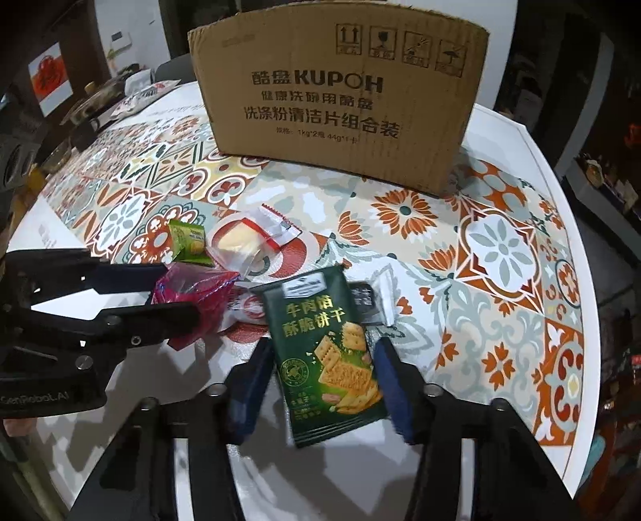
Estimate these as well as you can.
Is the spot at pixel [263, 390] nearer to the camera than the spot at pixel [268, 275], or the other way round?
the spot at pixel [263, 390]

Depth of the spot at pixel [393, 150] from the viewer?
6.6 inches

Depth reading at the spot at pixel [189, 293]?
4.7 inches

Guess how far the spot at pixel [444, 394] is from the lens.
2.9 inches

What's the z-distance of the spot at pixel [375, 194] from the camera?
7.7 inches

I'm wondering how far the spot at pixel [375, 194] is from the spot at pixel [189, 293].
6.2 inches

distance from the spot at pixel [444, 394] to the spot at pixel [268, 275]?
4.9 inches

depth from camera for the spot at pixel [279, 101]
6.3 inches

